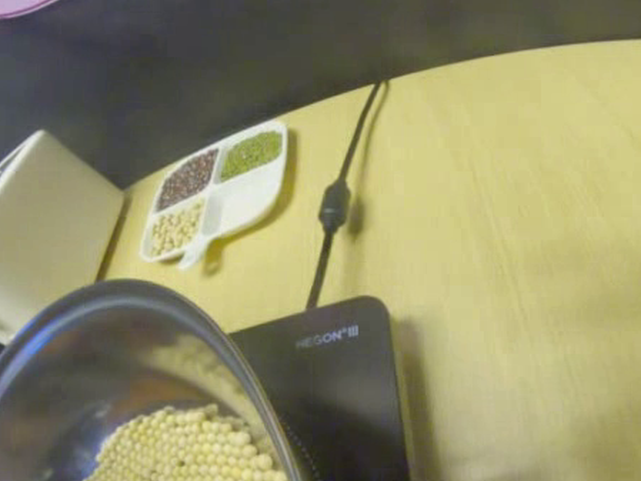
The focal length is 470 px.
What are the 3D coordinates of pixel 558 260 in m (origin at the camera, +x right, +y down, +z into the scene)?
(0.144, 0.008, 0.253)

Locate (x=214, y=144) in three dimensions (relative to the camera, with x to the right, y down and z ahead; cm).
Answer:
(-11.8, -12.4, 49.4)

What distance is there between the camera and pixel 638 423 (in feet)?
0.555

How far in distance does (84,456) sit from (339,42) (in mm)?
457

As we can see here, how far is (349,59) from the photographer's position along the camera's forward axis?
0.460 meters

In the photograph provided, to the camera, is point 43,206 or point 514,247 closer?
point 514,247

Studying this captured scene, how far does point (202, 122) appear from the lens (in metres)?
0.506

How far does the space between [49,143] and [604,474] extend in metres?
0.578

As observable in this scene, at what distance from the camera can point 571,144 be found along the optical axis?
314 millimetres

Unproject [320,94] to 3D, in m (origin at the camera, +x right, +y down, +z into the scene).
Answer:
(-0.006, -0.189, 0.498)

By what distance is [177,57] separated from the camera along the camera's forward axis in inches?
17.08

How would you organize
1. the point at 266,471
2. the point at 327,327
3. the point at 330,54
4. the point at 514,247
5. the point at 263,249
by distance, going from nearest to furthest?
the point at 266,471 < the point at 327,327 < the point at 514,247 < the point at 263,249 < the point at 330,54

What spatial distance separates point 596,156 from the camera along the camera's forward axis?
29.7cm

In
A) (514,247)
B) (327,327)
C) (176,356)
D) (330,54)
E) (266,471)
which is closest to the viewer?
(266,471)

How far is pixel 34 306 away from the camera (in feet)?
1.200

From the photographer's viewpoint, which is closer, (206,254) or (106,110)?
(206,254)

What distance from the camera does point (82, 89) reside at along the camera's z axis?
1.395 feet

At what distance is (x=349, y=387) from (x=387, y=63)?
40.8cm

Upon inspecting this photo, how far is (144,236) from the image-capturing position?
43.2 centimetres

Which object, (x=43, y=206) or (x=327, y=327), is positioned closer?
(x=327, y=327)

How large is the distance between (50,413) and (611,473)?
31.0 centimetres

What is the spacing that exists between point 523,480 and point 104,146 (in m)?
0.551

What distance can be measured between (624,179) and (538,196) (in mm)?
67
